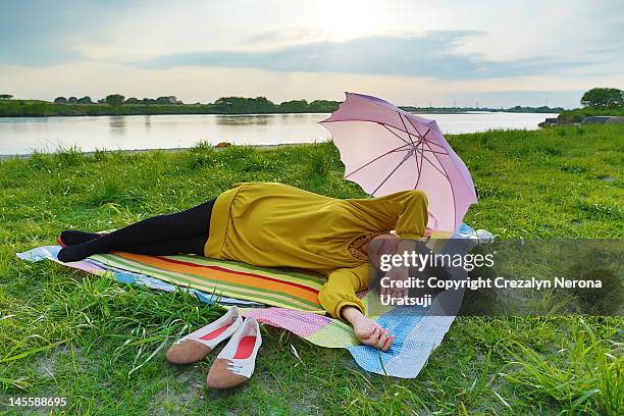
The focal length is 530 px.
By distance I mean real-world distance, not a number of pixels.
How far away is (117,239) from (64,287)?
422 mm

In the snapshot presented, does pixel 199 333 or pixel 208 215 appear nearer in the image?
pixel 199 333

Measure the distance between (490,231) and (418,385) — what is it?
7.13 feet

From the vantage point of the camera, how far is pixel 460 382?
78.2 inches

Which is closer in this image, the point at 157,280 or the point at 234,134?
the point at 157,280

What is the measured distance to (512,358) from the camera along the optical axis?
2.18m

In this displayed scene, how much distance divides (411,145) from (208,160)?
3251 mm

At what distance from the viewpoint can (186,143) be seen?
24.7 feet

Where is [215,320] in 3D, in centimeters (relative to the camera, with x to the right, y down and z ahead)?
(-43, 50, 238)

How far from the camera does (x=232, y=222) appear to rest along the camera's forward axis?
296 cm

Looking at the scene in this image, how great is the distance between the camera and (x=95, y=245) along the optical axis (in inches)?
120

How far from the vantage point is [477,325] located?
7.98 feet

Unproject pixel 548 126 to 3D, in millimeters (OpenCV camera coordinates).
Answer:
(5166, -1774, 11695)

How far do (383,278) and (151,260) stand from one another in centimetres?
136

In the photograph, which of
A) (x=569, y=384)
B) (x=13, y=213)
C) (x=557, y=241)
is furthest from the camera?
(x=13, y=213)

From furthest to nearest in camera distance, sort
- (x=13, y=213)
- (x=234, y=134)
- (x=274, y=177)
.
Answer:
(x=234, y=134), (x=274, y=177), (x=13, y=213)

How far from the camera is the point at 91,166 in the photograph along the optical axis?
6.07 meters

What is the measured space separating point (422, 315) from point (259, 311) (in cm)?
76

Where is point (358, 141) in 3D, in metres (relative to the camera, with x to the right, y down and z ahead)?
(0.31, -0.44, 3.52)

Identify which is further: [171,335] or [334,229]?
[334,229]

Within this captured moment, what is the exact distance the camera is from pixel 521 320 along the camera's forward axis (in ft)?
8.16

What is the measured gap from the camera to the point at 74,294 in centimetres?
256

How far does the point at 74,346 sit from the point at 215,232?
1.01m
